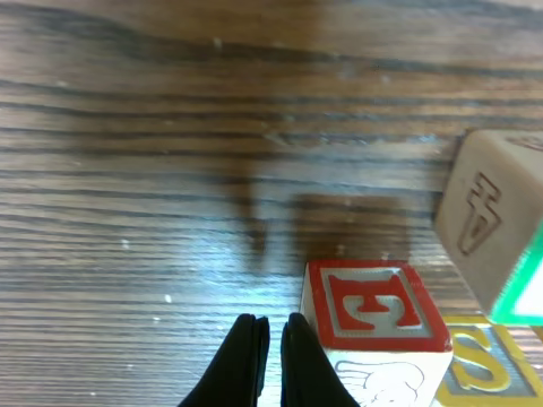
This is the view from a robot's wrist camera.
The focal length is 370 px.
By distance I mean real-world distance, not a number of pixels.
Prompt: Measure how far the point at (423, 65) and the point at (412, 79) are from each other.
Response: approx. 0.3 cm

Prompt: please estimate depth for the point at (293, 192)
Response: approx. 9.2 cm

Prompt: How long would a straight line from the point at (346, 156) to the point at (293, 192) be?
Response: approx. 1.6 cm

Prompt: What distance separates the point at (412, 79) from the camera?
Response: approx. 7.8 cm

